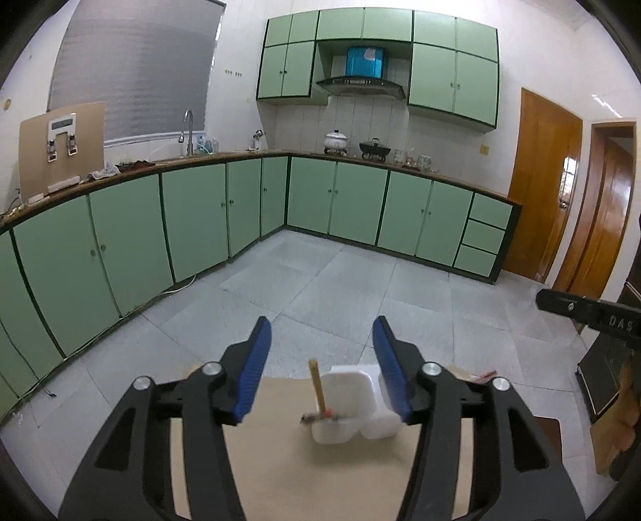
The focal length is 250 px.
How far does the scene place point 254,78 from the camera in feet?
6.47

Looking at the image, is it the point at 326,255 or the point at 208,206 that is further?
the point at 326,255

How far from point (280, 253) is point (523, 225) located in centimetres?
251.5

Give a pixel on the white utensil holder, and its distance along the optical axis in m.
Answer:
(345, 404), 0.268 m

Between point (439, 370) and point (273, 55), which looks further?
point (273, 55)

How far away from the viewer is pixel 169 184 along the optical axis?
111.1 cm

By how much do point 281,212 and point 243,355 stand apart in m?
2.33

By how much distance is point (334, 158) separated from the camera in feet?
6.62

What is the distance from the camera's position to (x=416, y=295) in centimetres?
162.7

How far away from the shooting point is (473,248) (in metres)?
1.83

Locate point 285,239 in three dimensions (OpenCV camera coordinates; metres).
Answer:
(-0.341, -0.220, 2.262)

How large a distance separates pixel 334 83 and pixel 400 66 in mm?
788

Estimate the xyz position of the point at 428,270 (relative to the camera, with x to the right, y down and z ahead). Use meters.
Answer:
(0.923, 0.065, 1.999)

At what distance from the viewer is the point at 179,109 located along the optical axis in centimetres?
141.5

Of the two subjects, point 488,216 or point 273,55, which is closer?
point 488,216

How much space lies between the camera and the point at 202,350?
101.7cm

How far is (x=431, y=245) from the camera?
1.98m

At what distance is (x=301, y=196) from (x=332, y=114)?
1029mm
